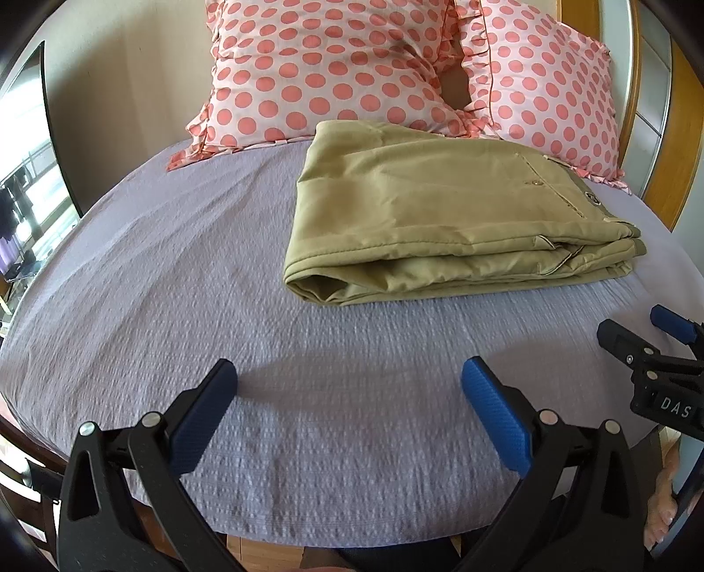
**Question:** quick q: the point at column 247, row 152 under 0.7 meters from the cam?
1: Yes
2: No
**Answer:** 1

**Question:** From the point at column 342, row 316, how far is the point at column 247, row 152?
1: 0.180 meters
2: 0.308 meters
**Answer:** 2

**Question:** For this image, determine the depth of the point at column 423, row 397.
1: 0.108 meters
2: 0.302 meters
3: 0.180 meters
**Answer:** 1

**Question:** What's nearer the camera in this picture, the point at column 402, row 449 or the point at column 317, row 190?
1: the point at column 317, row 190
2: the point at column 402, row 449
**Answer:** 2

